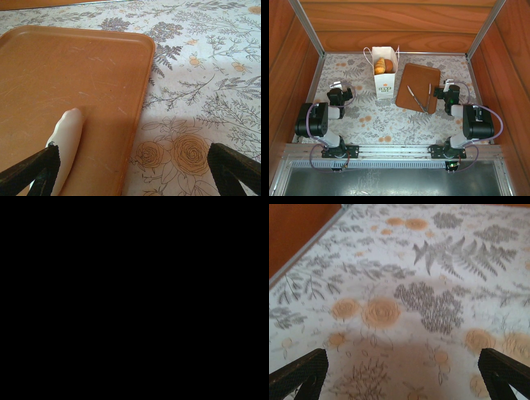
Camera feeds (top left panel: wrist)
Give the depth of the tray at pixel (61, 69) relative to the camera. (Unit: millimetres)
Close to 228 mm.
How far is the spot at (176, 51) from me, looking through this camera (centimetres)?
The spot at (176, 51) sits about 23.7 cm away.
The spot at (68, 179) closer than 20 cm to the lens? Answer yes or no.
yes
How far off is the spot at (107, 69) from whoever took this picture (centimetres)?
The spot at (107, 69) sits about 22.1 cm away.
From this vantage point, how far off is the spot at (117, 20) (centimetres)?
Its depth is about 30.1 cm.
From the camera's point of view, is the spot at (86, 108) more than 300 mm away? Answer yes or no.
no
